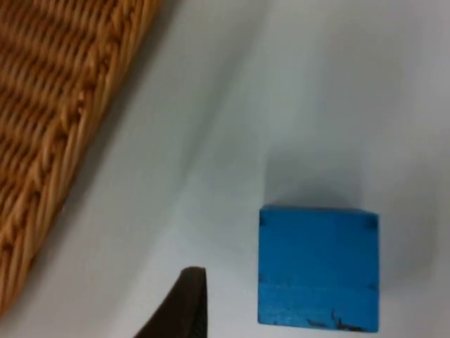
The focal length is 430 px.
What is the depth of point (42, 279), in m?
0.245
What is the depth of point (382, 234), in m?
0.221
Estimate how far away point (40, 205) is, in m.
0.180
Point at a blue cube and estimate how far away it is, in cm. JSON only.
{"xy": [318, 279], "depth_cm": 17.6}
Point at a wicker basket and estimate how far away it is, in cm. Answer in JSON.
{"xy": [67, 51], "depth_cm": 24.0}
